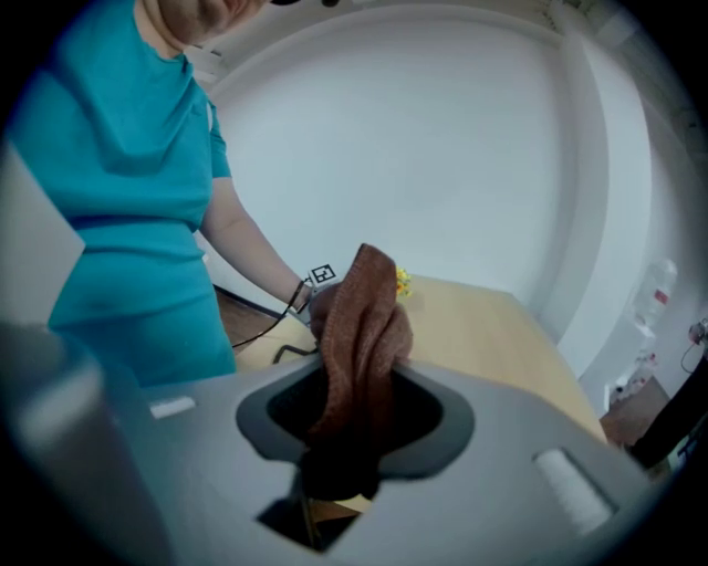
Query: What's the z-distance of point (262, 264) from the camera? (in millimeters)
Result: I'd say 351 mm.
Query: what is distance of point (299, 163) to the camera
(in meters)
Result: Approximately 0.97 m.
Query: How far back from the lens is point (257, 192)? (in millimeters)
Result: Estimated at 1172 mm.
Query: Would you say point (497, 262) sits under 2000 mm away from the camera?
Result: Yes
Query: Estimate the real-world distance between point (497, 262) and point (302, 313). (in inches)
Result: Roughly 41 in in a straight line.
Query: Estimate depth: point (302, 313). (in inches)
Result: 15 in, roughly.
